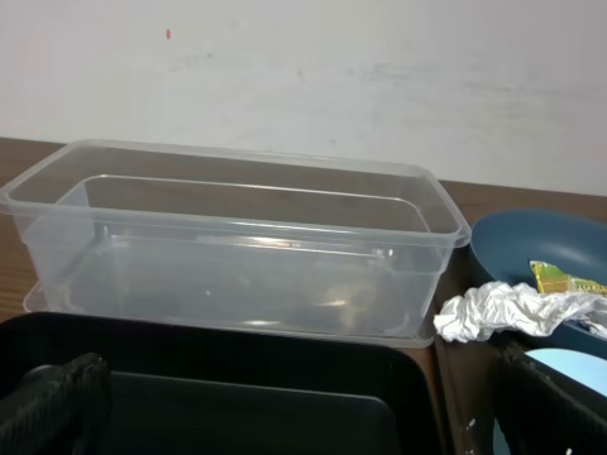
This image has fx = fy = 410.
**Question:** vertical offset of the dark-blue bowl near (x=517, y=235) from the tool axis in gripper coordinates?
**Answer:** The gripper's vertical error to the dark-blue bowl near (x=517, y=235), expressed in its own frame, is 12.8 cm down.

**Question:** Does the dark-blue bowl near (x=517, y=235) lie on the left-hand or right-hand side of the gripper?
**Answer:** The dark-blue bowl near (x=517, y=235) is positioned to the gripper's right.

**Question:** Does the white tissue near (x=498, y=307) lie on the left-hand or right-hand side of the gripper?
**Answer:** The white tissue near (x=498, y=307) is positioned to the gripper's right.

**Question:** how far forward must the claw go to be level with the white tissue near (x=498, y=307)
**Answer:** In the pointing direction, the distance still to close between the jaws and the white tissue near (x=498, y=307) is 17.6 cm.

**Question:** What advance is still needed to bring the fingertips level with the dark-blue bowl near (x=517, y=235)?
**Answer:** Along the tool axis, the dark-blue bowl near (x=517, y=235) sits beyond the tool tip by 32.1 cm.

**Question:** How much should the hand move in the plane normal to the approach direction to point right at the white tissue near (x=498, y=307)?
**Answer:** Aligning the claw with the white tissue near (x=498, y=307) in the tool frame takes 14.9 cm right and 11.4 cm down.

